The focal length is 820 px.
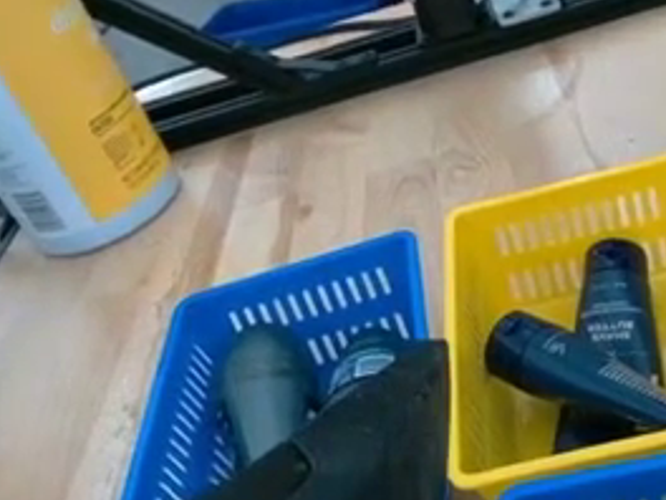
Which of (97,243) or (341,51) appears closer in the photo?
(97,243)

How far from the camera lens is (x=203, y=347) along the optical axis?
0.376 m

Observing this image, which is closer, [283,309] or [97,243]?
[283,309]

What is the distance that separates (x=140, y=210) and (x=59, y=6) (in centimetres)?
13.8

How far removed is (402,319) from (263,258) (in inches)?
5.96

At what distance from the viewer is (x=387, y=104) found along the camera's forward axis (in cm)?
61.5

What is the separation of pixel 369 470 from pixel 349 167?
495 millimetres

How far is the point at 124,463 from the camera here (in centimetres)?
40.5

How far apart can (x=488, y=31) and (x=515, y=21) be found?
0.023 meters

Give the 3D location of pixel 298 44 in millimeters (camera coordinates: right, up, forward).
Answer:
(-27, 183, 745)

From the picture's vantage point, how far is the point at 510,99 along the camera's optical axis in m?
0.551

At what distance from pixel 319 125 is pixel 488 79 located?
133mm

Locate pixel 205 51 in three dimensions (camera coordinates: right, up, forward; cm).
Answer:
(-9.1, 14.8, 63.6)

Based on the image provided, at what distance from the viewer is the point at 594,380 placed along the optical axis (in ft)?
0.900

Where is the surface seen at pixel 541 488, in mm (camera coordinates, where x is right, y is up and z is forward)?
(60, -69, 230)

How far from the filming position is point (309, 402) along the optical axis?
34.0 centimetres

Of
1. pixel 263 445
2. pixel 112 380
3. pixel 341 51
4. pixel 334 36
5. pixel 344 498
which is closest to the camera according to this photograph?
pixel 344 498

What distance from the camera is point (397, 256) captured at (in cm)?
36.5

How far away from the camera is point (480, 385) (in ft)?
0.987

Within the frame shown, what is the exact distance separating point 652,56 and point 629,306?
28.1 cm

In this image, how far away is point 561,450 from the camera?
29.2 cm

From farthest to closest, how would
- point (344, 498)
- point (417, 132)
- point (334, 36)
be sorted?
point (334, 36) > point (417, 132) > point (344, 498)

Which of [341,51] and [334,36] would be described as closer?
[341,51]
